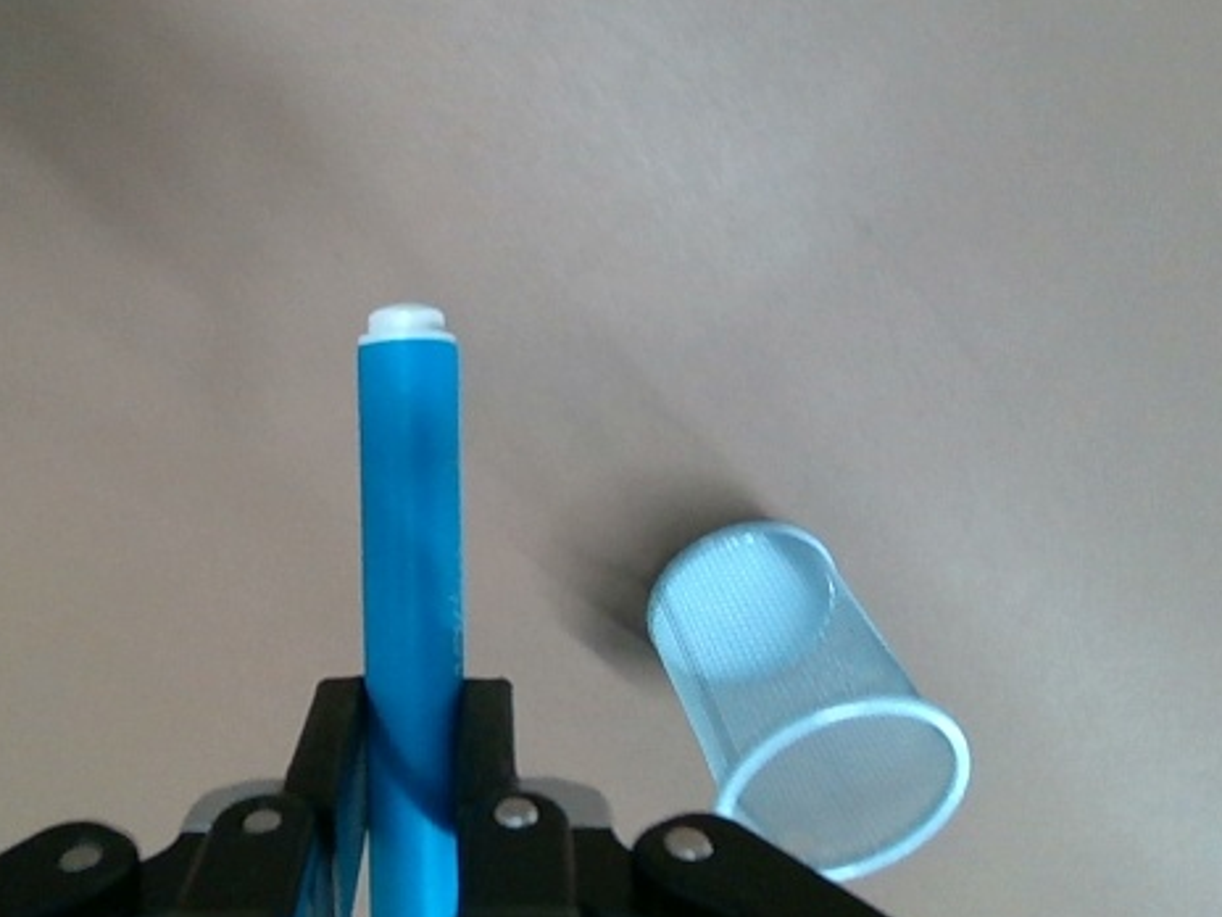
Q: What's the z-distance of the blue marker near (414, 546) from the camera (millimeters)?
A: 147 millimeters
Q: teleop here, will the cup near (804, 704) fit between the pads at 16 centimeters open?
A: Yes
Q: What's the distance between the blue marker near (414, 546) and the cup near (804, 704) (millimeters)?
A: 225 millimeters
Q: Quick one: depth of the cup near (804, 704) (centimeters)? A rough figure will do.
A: 32 centimeters
